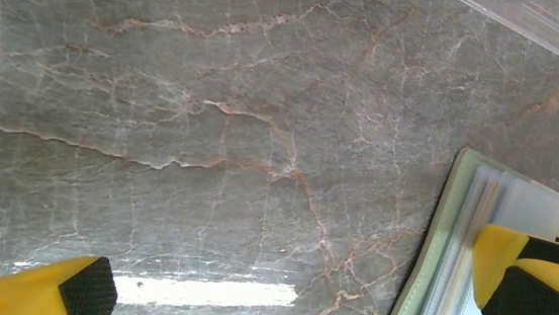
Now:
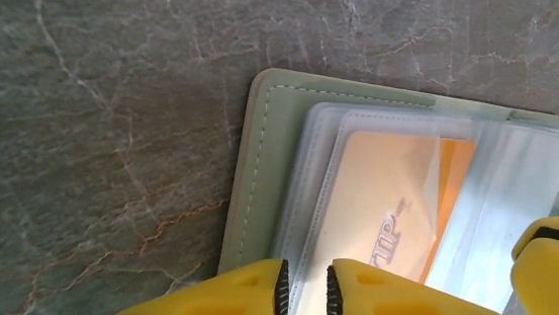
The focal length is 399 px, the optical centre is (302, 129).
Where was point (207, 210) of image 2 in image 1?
[416, 233]
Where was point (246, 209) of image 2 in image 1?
[430, 238]
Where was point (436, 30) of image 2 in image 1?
[525, 163]
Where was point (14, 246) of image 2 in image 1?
[355, 228]
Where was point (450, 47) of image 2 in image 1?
[531, 172]
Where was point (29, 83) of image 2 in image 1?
[383, 163]
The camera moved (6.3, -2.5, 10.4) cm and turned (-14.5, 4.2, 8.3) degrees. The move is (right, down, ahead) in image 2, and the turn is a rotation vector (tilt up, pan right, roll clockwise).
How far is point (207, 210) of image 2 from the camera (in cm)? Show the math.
Same point in image 1: (416, 233)
Lens distortion: small
Corrected for the turn = (416, 233) rotated by (14.5, -4.2, -8.3) degrees = (388, 115)
Parallax in x = 388 - 207 = 181 px
Pixels from centre = 388 - 302 = 86 px
Depth = (focal length * move right - pixels from centre * move ahead) / parallax = (399 * 6.3 - 86 * 10.4) / 181 = (2513.7 - 894.4) / 181 = 1619.3 / 181 = 8.9 cm
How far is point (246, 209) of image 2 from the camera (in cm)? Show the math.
Same point in image 1: (430, 238)
Lens distortion: small
Corrected for the turn = (430, 238) rotated by (14.5, -4.2, -8.3) degrees = (402, 117)
Parallax in x = 402 - 246 = 156 px
Pixels from centre = 402 - 302 = 100 px
Depth = (focal length * move right - pixels from centre * move ahead) / parallax = (399 * 6.3 - 100 * 10.4) / 156 = (2513.7 - 1040) / 156 = 1473.7 / 156 = 9.4 cm
